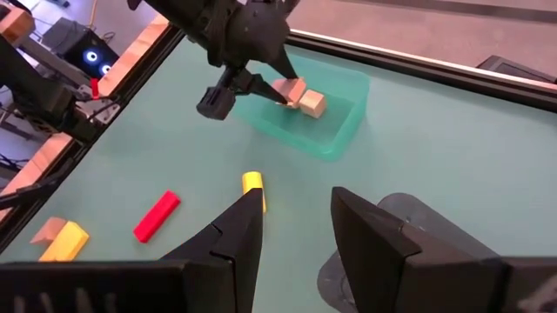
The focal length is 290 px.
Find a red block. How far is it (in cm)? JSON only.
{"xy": [159, 212], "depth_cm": 47.6}
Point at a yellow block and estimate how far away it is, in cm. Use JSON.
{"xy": [72, 237], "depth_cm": 51.9}
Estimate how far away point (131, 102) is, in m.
0.656
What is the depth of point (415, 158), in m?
0.385
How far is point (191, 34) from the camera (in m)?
0.305
